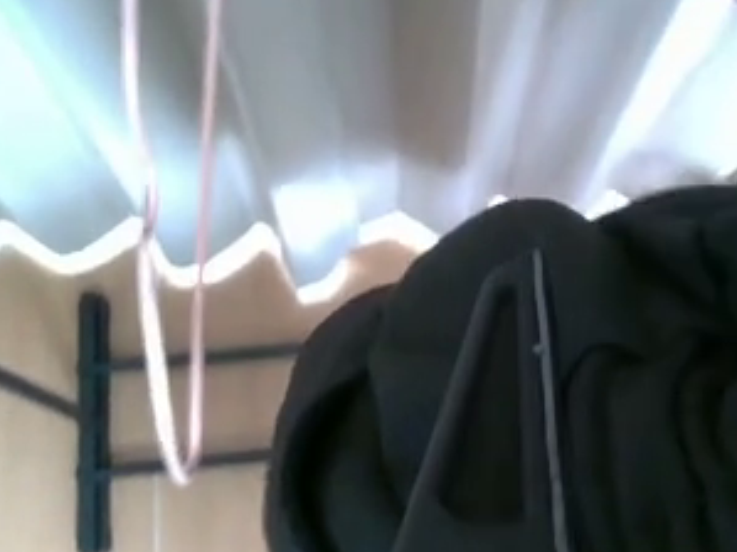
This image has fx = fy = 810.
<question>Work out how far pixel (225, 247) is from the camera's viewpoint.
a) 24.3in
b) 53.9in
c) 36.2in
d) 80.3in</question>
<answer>b</answer>
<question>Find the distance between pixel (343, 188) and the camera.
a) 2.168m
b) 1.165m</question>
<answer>b</answer>
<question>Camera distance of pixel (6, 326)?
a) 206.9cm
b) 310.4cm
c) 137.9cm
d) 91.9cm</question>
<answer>c</answer>
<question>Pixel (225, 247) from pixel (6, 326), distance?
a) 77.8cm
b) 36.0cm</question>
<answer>b</answer>
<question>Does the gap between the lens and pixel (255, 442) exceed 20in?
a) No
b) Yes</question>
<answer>b</answer>
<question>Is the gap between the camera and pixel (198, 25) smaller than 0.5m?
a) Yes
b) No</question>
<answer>b</answer>
